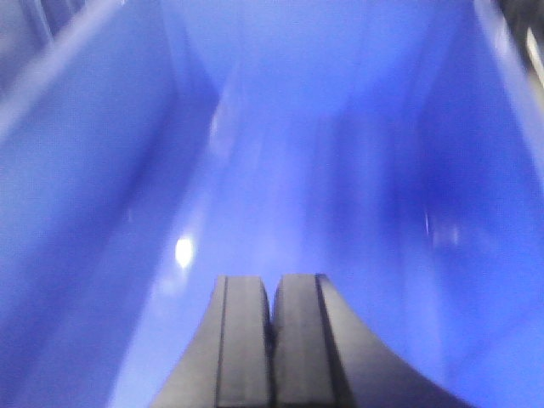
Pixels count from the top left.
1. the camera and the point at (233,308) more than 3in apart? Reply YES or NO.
YES.
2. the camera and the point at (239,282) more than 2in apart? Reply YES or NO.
YES.
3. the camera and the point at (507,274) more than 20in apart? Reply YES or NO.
NO.
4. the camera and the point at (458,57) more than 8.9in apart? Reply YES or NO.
YES.
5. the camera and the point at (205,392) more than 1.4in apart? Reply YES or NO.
YES.
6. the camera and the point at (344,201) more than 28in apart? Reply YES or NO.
NO.
